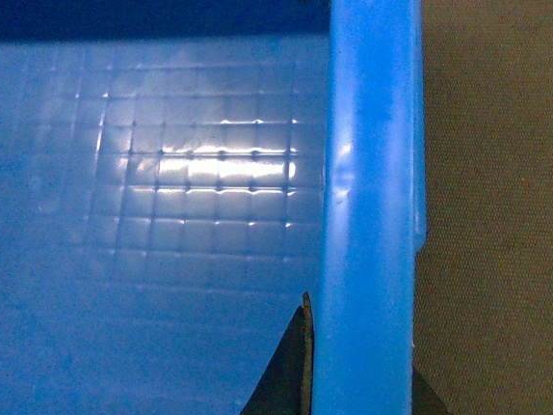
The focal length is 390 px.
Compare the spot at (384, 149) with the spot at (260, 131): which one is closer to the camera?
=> the spot at (384, 149)
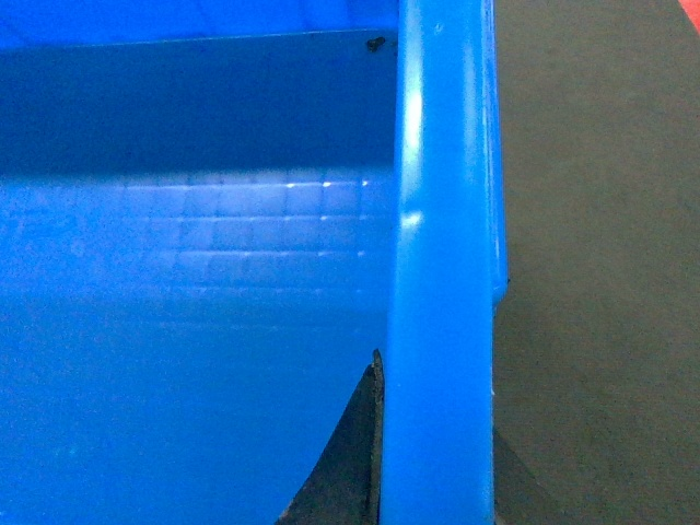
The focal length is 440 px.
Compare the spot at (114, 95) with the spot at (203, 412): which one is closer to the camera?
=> the spot at (203, 412)
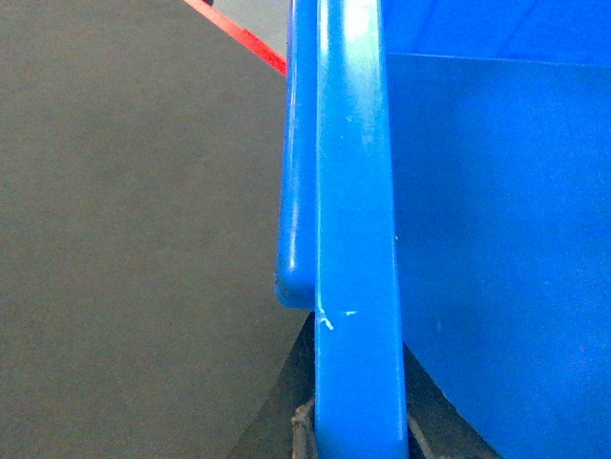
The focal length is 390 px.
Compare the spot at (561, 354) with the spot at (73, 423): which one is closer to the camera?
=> the spot at (561, 354)
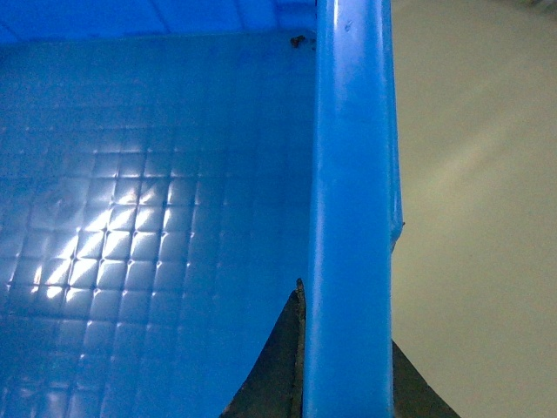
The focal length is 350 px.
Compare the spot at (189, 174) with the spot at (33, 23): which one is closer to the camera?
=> the spot at (189, 174)
